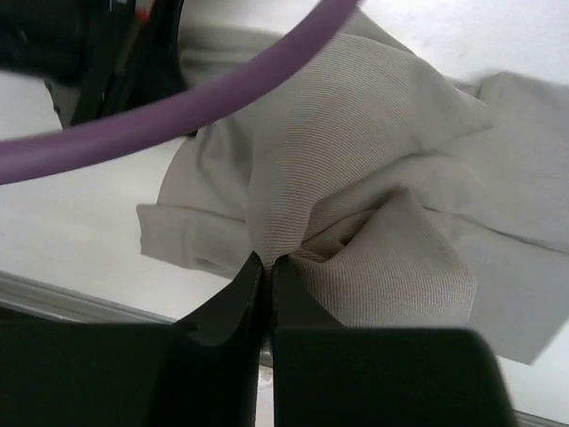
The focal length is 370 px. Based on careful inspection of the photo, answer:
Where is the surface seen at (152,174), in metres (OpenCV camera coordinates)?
(-0.109, -0.033, 0.307)

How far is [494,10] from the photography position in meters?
0.23

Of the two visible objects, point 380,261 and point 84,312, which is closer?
point 380,261

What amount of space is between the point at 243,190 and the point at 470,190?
0.17 meters

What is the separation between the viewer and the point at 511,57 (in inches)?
9.31

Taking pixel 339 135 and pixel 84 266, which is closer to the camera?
pixel 339 135

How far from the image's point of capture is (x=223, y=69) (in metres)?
0.26

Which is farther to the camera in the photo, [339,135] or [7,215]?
[7,215]

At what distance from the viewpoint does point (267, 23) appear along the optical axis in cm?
24.7

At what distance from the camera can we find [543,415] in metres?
0.37

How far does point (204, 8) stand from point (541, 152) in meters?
0.25

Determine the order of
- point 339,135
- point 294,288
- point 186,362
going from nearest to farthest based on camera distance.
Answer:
point 186,362 → point 294,288 → point 339,135

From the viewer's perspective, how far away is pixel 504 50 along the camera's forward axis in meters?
0.23

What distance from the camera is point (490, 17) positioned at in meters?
0.23

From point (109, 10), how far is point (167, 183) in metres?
0.16

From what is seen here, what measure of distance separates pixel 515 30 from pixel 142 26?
0.722 feet

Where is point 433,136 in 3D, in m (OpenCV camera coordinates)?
(0.098, -0.051, 0.242)

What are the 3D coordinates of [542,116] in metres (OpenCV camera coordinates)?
(0.175, -0.066, 0.247)

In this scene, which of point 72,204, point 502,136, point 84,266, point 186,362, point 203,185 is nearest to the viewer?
point 186,362

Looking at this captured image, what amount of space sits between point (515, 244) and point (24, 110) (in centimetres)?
40.6

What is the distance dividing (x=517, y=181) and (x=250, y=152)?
197mm

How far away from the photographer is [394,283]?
141 mm

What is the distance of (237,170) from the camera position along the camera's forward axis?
29.0cm
